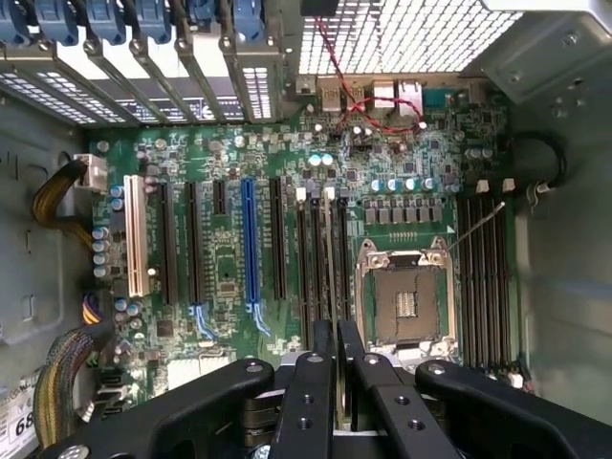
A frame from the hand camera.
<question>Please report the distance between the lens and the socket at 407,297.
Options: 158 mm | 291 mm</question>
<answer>291 mm</answer>
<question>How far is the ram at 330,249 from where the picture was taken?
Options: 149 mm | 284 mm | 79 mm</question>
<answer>284 mm</answer>
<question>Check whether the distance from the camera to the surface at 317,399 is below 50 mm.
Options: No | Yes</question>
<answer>No</answer>
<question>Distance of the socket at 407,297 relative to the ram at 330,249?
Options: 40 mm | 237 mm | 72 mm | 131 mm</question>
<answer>72 mm</answer>
